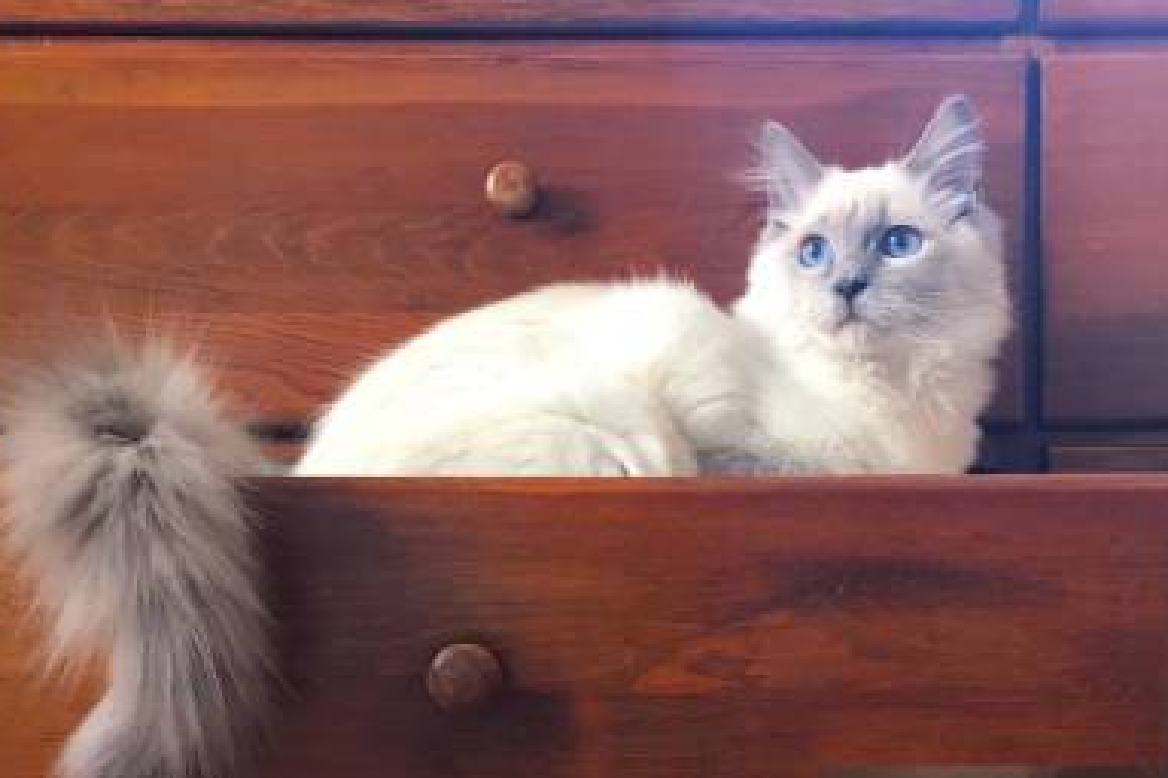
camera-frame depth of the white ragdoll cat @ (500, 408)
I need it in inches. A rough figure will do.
approximately 49 inches
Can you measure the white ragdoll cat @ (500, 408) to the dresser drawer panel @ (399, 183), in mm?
approximately 221 millimeters
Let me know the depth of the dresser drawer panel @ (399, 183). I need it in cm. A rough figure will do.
approximately 139 centimeters
